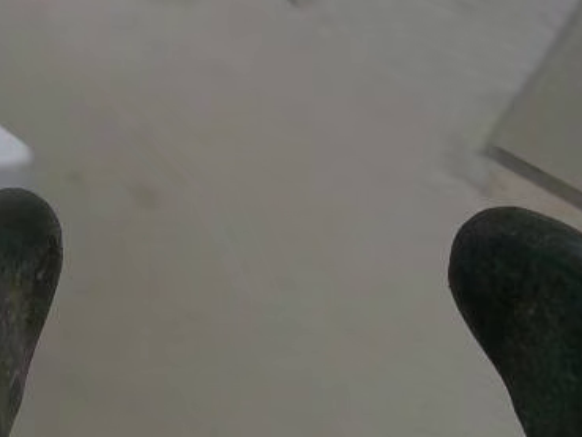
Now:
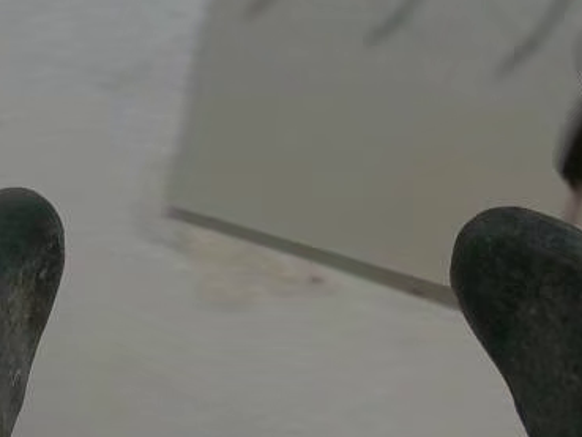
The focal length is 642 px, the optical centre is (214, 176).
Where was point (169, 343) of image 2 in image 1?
[439, 286]
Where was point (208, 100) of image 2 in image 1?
out of view
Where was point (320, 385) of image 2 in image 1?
out of view
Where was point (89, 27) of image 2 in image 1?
out of view
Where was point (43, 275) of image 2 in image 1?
on the gripper
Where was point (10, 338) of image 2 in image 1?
on the gripper
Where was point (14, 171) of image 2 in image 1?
[330, 71]
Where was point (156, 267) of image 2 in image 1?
[454, 205]
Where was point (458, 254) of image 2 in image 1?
on the gripper
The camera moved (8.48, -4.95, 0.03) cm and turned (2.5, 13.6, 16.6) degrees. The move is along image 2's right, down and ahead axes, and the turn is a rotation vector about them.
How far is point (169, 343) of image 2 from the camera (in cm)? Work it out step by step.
Same point in image 1: (439, 286)
Lens distortion: small
Without the rotation = (439, 286) rotated by (-2.5, -13.6, -16.6) degrees = (305, 263)
Shift in x = 305 - 169 = 136 px
Pixels from centre = 305 - 214 = 91 px
Depth = (focal length * move right - pixels from centre * move ahead) / shift = (642 * 8.48 - 91 * 0.03) / 136 = (5444.16 - 2.73) / 136 = 5441.43 / 136 = 40.0 cm
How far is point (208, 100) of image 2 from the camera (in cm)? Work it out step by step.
Same point in image 1: out of view, so can't triangulate
Estimated depth: about 35.7 cm
